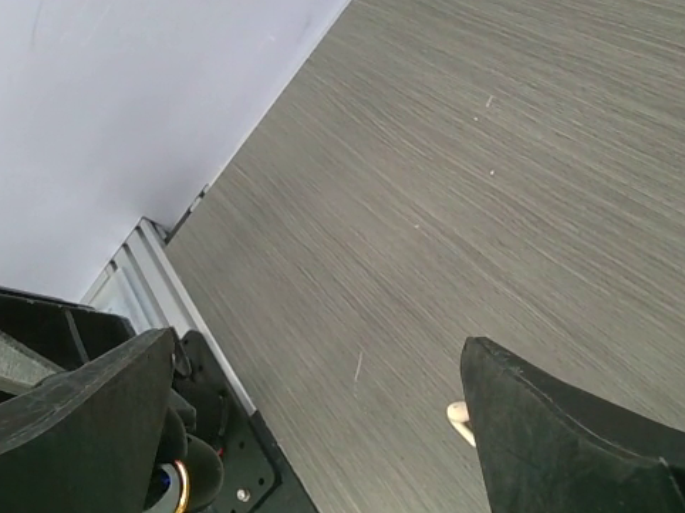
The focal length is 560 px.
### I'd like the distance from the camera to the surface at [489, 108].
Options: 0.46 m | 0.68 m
0.46 m

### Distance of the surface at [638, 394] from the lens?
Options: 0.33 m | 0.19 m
0.33 m

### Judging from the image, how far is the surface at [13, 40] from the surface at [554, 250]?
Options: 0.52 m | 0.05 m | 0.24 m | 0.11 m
0.52 m

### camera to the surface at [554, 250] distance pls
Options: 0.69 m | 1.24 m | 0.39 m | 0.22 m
0.39 m

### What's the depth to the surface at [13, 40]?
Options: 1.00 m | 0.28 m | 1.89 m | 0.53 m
0.53 m

